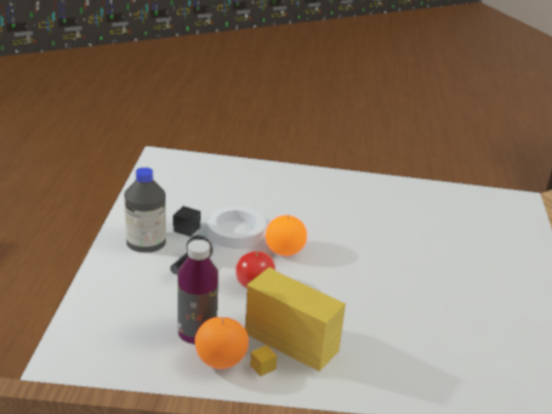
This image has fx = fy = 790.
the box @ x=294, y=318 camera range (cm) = 117.4
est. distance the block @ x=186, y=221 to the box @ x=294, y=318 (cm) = 36.3
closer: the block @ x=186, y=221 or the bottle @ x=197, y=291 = bottle
